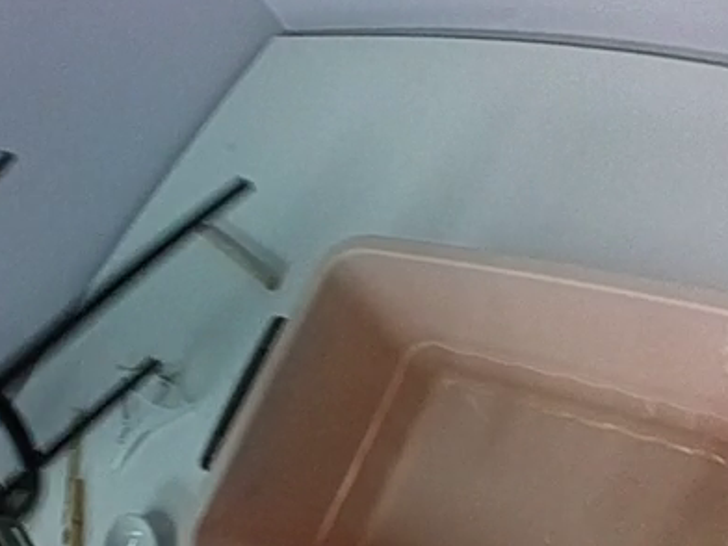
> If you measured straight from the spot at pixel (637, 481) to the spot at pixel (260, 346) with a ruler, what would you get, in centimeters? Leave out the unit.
34.0
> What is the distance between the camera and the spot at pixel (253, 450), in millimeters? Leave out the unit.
336
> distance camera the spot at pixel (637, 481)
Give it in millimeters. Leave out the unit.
354
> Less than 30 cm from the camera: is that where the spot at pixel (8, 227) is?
No.
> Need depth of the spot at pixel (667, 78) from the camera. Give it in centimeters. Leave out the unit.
50.1
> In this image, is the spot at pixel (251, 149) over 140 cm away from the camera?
No.
